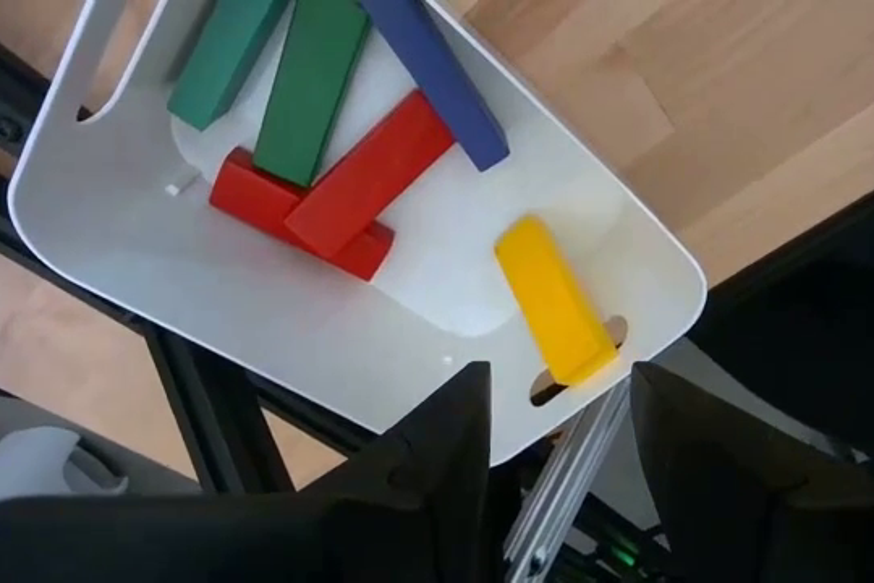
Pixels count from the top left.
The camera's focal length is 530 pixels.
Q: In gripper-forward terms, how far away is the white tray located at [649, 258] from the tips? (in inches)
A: 4.4 in from the fingertips.
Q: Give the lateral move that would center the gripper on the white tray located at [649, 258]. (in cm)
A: Maybe 4.8 cm right.
